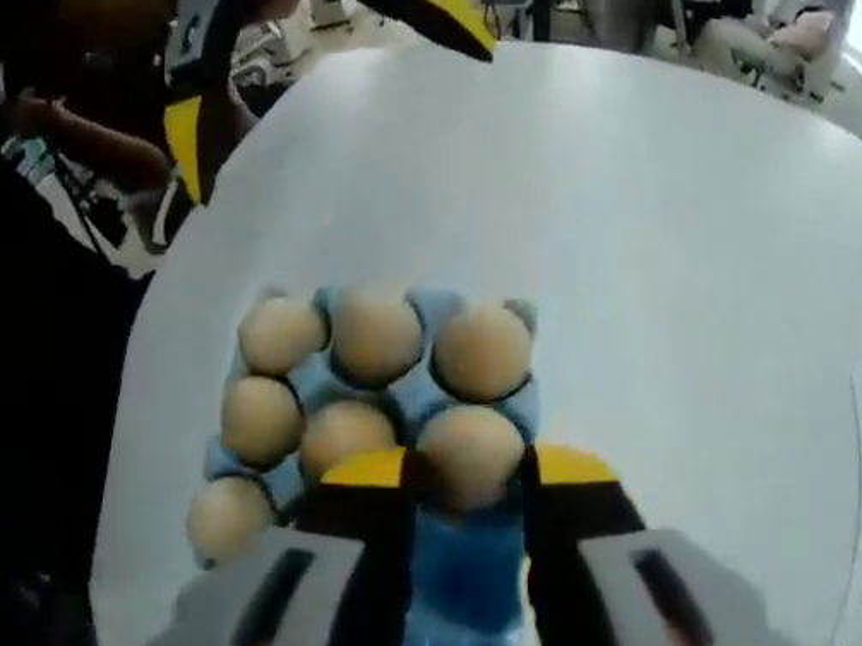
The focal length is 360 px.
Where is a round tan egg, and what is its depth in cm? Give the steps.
Position in the image: (484, 345)
Edge pixels: (434, 352), (530, 352)
Span in pixels = 530 - 434 = 96 px
Physical span ≈ 3.9 cm
Depth = focal length * physical span / span in pixels = 360 * 3.9 / 96 = 14.6 cm
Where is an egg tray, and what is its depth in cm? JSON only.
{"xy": [415, 398], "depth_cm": 13.4}
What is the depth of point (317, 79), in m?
0.40
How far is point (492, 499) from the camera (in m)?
0.10
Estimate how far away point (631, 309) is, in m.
0.19
